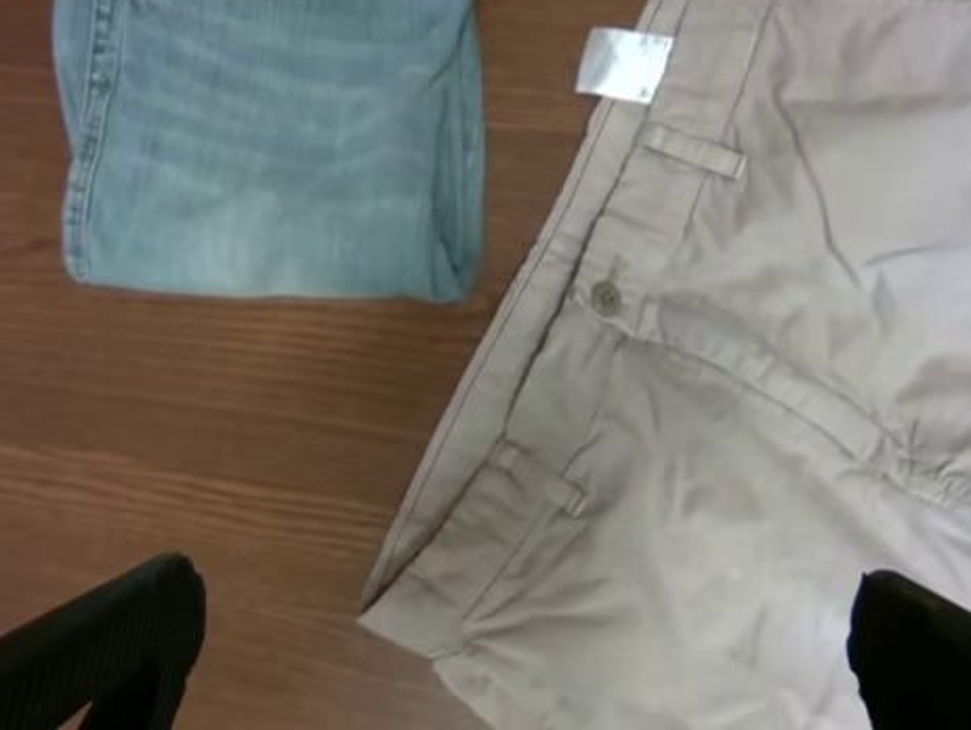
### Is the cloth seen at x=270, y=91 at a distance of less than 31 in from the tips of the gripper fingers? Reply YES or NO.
YES.

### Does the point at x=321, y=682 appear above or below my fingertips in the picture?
Below.

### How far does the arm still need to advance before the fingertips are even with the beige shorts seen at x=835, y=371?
24.1 cm.

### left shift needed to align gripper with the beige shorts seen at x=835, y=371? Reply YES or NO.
NO.

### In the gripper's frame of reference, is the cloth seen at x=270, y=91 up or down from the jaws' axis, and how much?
Up by 3.9 cm.

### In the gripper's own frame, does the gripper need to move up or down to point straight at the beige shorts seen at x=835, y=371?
Down.

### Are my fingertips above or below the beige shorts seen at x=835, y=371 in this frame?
Below.

